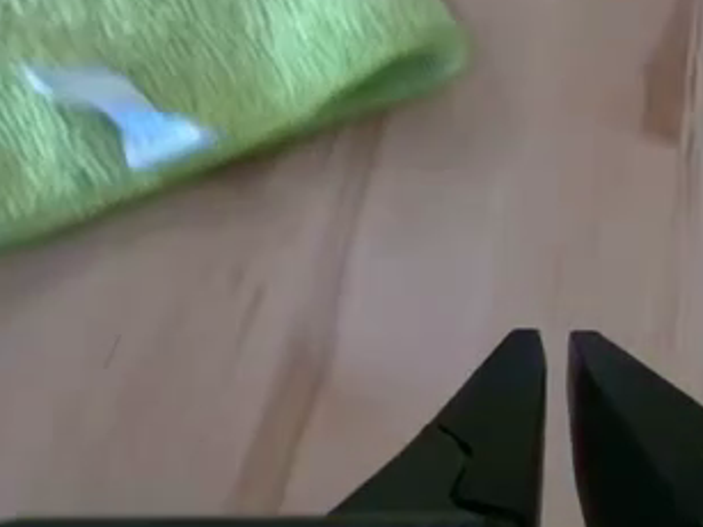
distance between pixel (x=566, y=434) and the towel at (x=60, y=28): 0.155 m
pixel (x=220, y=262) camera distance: 0.177 m
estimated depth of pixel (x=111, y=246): 0.176 m
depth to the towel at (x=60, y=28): 0.193 m
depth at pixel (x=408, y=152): 0.190 m
